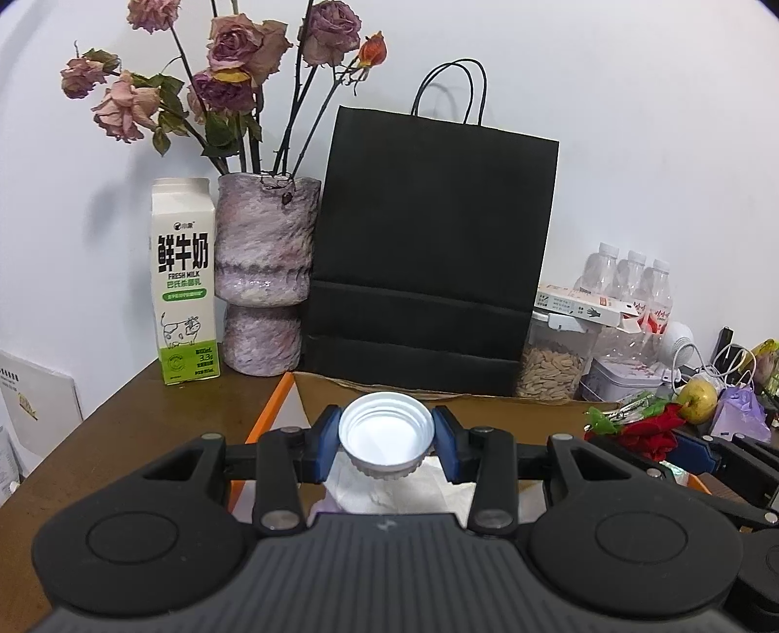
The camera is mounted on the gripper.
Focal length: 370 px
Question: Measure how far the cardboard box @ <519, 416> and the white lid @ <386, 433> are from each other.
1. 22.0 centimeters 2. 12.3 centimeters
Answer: 1.

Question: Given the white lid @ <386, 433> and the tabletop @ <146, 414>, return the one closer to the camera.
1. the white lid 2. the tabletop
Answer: 1.

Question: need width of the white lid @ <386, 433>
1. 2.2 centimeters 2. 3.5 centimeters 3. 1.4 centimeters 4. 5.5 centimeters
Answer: 2.

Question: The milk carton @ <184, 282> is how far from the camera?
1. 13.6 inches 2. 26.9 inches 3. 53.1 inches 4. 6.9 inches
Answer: 1.

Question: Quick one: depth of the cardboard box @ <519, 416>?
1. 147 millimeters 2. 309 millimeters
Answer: 2.

